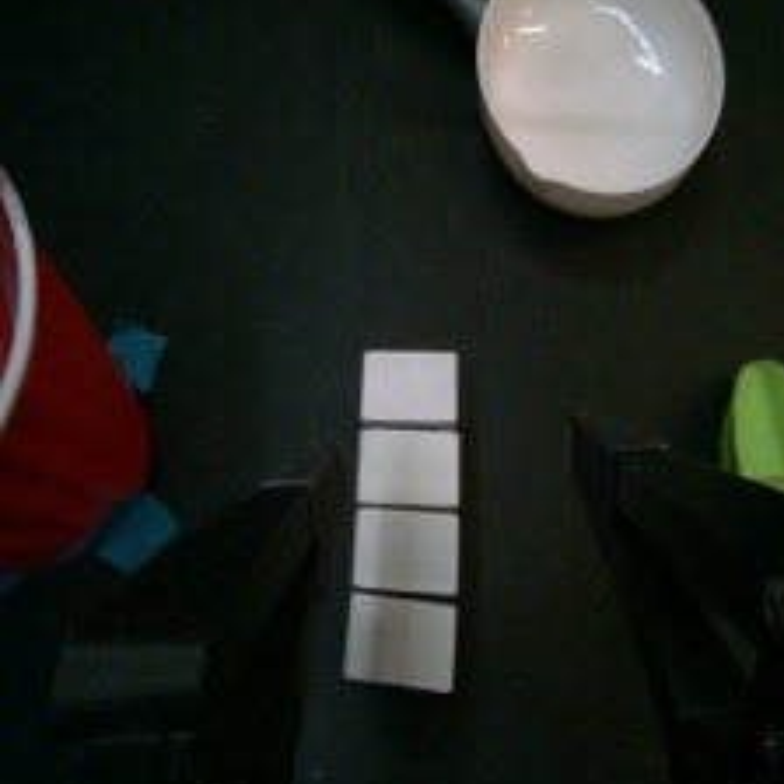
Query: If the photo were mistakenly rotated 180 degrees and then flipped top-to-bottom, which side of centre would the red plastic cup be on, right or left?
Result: Right
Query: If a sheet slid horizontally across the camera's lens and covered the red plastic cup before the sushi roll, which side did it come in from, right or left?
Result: Left
